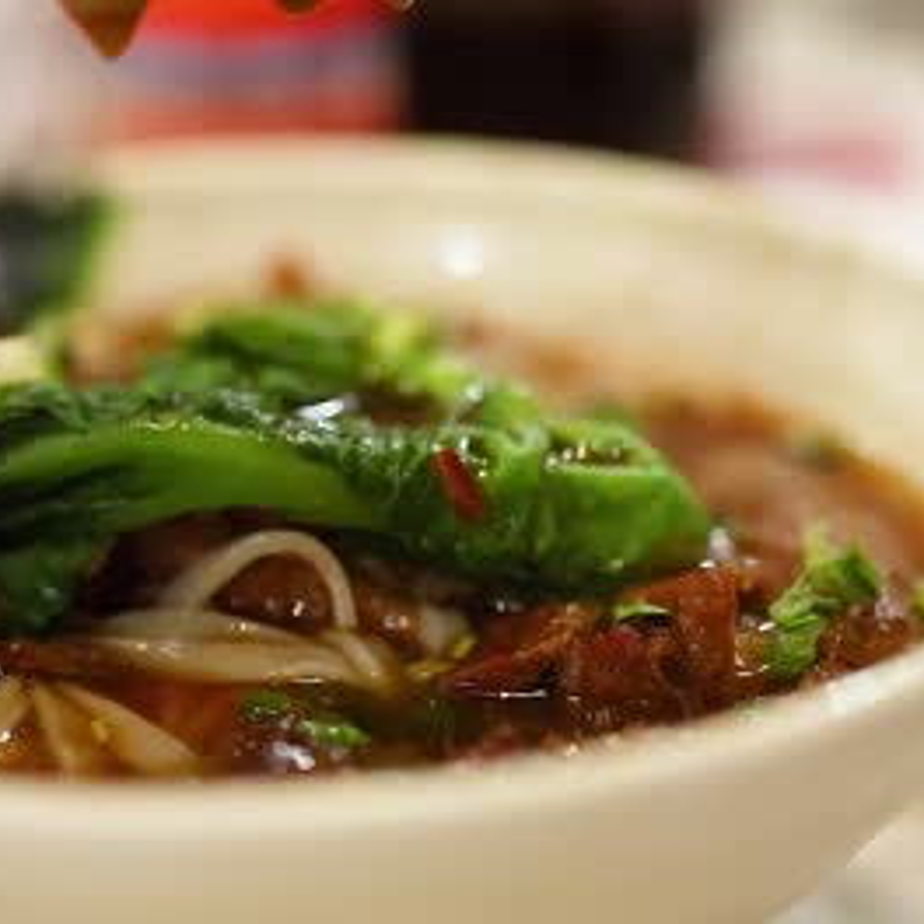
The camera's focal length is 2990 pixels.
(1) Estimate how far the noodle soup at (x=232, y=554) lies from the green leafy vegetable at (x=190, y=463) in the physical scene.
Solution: 1.6 cm.
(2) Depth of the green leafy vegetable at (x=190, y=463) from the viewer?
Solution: 33.4 cm.
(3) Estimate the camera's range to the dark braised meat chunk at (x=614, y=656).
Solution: 32.8 cm.
